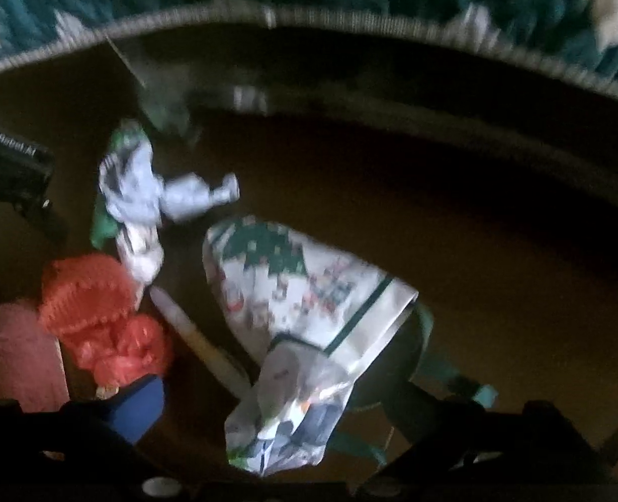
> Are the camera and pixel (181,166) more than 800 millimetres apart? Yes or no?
No
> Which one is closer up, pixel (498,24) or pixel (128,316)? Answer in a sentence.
Weighing pixel (498,24) against pixel (128,316) for camera distance, the nearer is pixel (498,24).
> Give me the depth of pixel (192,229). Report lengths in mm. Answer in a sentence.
The image puts pixel (192,229) at a depth of 355 millimetres.
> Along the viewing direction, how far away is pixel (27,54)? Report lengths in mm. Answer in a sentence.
By my estimate, pixel (27,54) is 212 millimetres from the camera.
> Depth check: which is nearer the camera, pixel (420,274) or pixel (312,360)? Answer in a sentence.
Depth-wise, of pixel (420,274) and pixel (312,360), the nearer is pixel (312,360).
